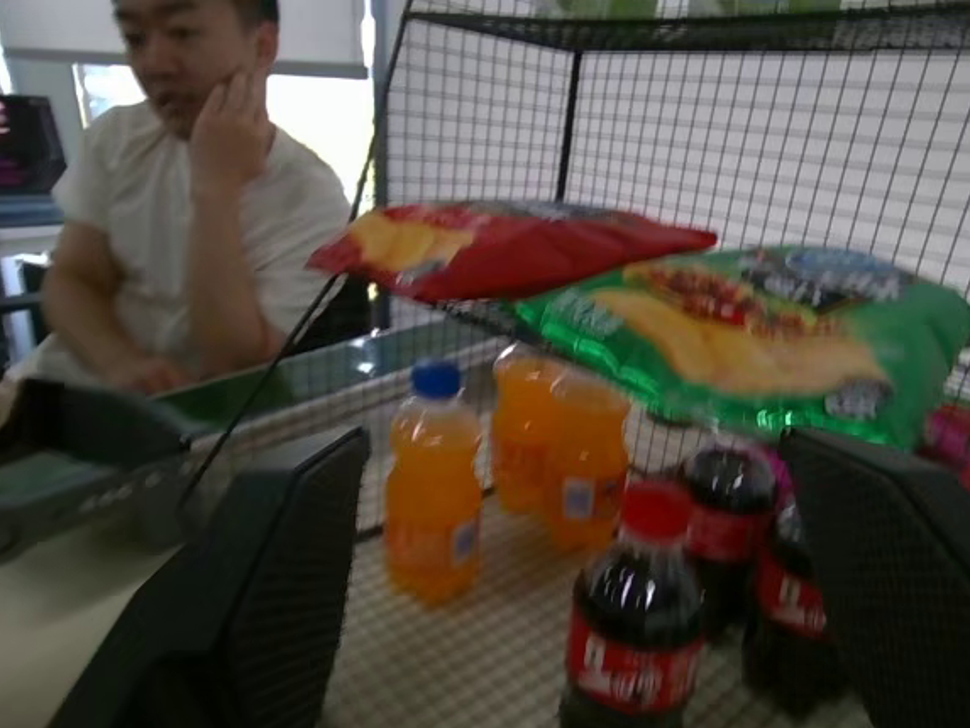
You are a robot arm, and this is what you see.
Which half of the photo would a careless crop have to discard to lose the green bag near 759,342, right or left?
Right

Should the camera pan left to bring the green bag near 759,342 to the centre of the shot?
No

